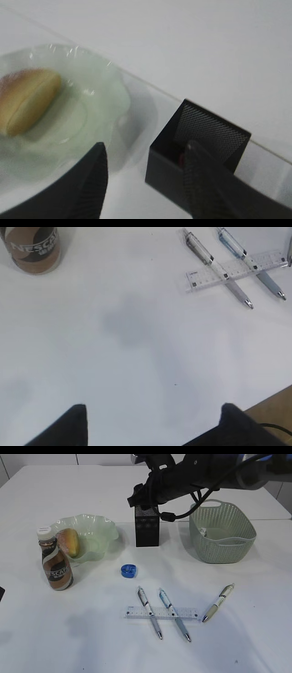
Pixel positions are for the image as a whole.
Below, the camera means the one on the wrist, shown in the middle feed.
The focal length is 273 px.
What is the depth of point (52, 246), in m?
0.29
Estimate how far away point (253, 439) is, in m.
0.09
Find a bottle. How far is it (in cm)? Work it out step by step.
Position in the image: (31, 249)
Edges: (8, 251), (60, 251)
Apparent span = 60 - 8 = 52 px
Physical span ~ 5.6 cm
Depth = focal length * physical span / apparent span = 273 * 5.6 / 52 = 29.4 cm
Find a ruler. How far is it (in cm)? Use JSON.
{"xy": [237, 271], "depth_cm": 39.4}
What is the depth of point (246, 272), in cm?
39.6
